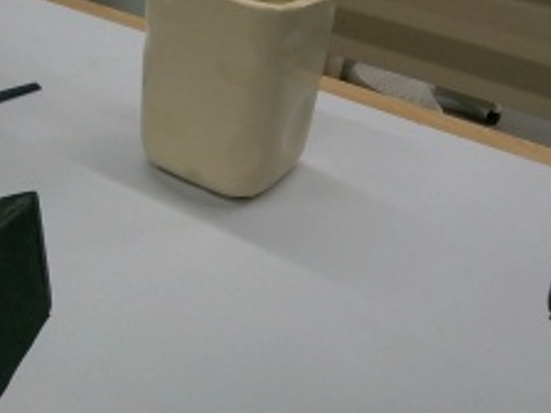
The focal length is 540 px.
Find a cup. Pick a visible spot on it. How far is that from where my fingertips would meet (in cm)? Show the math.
Where the fingertips would meet: pixel (294, 207), depth ≈ 11.2 cm
Cup: pixel (237, 13), depth ≈ 23.5 cm
Ahead = object depth - fingertip depth = 23.5 - 11.2 = 12.3 cm
Right of the fingertips ≈ -1.5 cm
Down from the fingertips ≈ -7.8 cm
Total distance = √(ahead² + right² + down²) = √(12.3² + (-1.5)² + (-7.8)²) = 14.6 cm
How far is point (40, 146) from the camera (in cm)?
31.2
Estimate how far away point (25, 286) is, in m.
0.08
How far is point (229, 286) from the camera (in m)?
0.23
